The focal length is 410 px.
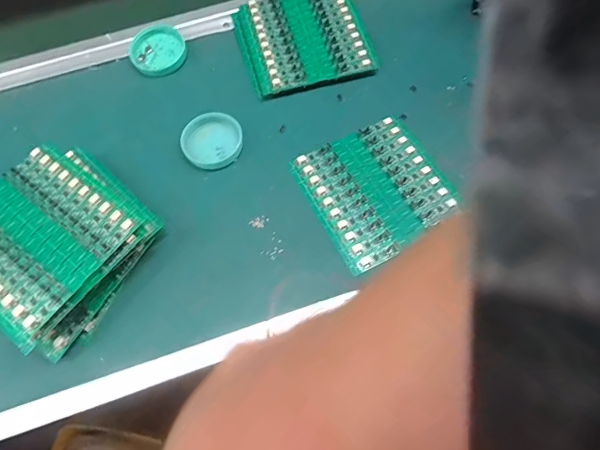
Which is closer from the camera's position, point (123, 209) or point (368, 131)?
point (123, 209)

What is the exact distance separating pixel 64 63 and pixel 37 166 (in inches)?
7.18

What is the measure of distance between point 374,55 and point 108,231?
0.343m

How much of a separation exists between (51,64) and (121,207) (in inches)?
10.31

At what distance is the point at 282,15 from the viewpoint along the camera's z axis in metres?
0.490

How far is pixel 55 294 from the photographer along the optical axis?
31.7 centimetres

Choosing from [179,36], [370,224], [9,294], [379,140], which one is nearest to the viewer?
[9,294]

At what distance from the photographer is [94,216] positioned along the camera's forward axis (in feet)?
1.144

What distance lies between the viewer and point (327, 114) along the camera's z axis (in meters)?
0.458

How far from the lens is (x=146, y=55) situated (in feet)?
1.601

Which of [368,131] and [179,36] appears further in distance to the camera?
[179,36]

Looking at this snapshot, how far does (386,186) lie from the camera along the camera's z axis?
1.368 ft

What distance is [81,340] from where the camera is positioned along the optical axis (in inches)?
13.91

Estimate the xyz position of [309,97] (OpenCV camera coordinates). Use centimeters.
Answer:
(1.1, -14.2, 45.7)

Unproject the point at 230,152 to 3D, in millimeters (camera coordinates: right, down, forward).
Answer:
(-74, -77, 431)

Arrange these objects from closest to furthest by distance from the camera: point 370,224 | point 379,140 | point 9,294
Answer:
point 9,294, point 370,224, point 379,140

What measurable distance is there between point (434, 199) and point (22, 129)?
463 millimetres

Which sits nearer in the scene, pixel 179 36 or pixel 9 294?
pixel 9 294

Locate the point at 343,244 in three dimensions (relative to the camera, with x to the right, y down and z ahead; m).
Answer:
(0.041, 0.018, 0.393)

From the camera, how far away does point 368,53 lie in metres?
0.468

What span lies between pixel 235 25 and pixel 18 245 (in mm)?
354

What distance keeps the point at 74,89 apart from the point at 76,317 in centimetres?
27.9

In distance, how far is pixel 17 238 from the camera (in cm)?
34.0
